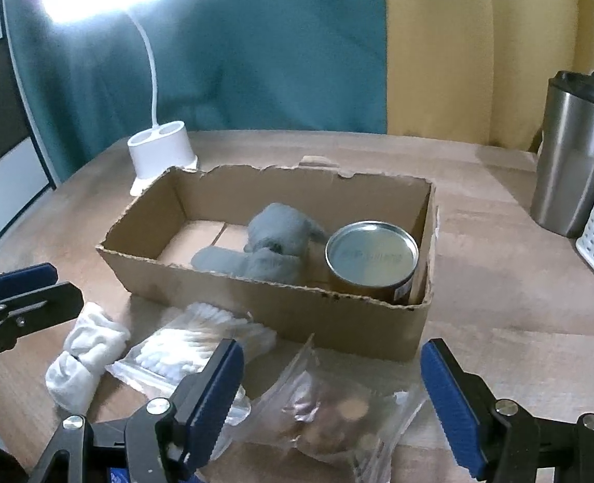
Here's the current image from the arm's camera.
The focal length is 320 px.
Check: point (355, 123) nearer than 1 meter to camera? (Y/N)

Y.

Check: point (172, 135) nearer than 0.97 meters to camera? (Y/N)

Y.

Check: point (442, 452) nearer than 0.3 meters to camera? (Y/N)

Y.

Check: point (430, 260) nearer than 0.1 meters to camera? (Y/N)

N.

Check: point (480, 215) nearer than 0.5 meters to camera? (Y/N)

Y.

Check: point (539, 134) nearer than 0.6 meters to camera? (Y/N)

Y.

